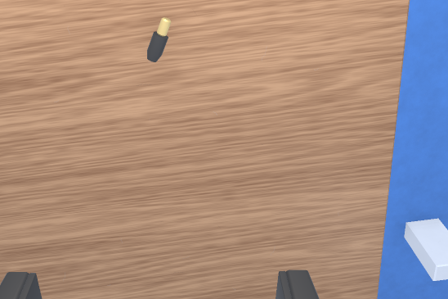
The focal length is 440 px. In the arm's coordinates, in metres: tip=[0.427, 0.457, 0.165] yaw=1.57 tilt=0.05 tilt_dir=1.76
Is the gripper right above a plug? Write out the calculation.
Plug: pixel (159, 40)
Where the gripper would land: (166, 26)
Offset right in the image: about -0.007 m
Offset up in the image: about -0.010 m
Image right, in the arm's axes = (cos(yaw), sin(yaw)) = (cos(1.57), sin(1.57)) = (0.001, 1.000)
Image up, in the arm's axes = (-sin(yaw), cos(yaw)) = (-1.000, 0.001)
Move = offset right * image right + offset up * image up = -0.007 * (0.001, 1.000) + (-0.010) * (-1.000, 0.001) = (0.010, -0.007) m
Target = tip + move = (0.427, 0.457) + (0.010, -0.007) = (0.437, 0.450) m
Distance to move = sqrt(0.010^2 + (-0.007)^2) = 0.012 m
Lined up (within 0.02 m)? 0.012 < 0.02, so yes
